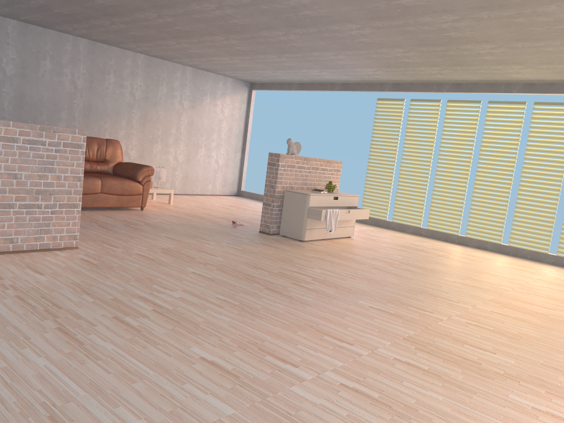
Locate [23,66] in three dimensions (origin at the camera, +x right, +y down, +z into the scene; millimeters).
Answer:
(-3783, -2123, 7145)

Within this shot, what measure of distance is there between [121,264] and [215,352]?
1813 mm

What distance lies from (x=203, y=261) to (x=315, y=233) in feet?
7.07

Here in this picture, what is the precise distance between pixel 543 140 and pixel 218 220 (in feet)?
15.5

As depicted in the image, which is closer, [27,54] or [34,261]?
[34,261]

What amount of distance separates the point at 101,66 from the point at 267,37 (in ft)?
11.1

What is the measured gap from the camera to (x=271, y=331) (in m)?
2.96

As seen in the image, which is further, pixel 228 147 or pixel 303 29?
pixel 228 147

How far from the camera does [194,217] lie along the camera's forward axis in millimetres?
7052

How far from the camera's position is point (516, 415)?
2286mm

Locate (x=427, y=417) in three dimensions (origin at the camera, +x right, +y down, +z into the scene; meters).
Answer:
(0.64, 0.91, 2.16)

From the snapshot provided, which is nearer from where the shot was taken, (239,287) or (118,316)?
(118,316)

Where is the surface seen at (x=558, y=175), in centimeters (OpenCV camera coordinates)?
(381, -50, 674)

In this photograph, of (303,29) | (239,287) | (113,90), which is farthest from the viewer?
(113,90)

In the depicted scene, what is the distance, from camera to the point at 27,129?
3892mm

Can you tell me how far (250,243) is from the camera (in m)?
5.64

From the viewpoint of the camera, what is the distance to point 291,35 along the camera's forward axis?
585 centimetres

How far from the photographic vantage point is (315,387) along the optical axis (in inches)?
91.0

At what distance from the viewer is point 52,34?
7367 mm

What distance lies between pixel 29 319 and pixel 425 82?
6.89 meters

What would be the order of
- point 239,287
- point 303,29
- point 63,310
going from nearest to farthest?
point 63,310 < point 239,287 < point 303,29

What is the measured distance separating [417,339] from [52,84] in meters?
6.77

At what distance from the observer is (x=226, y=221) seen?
23.0ft
